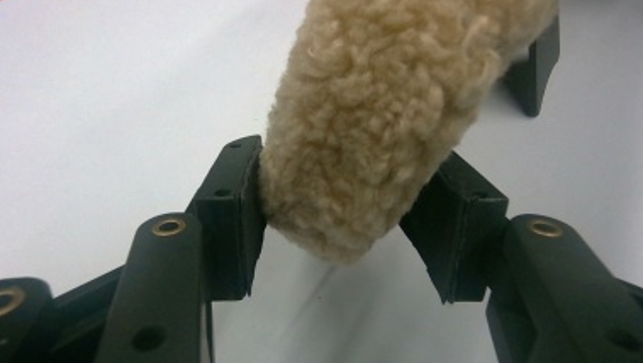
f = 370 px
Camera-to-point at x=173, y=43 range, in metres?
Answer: 0.232 metres
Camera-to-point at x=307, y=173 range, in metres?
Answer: 0.072 metres
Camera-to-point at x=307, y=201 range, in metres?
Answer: 0.075 metres
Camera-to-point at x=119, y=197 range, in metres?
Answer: 0.162 metres
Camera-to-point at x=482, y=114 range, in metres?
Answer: 0.177 metres
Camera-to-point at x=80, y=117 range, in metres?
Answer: 0.195 metres
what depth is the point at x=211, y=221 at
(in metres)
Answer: 0.078 metres
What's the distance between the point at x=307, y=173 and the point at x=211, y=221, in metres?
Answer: 0.024 metres
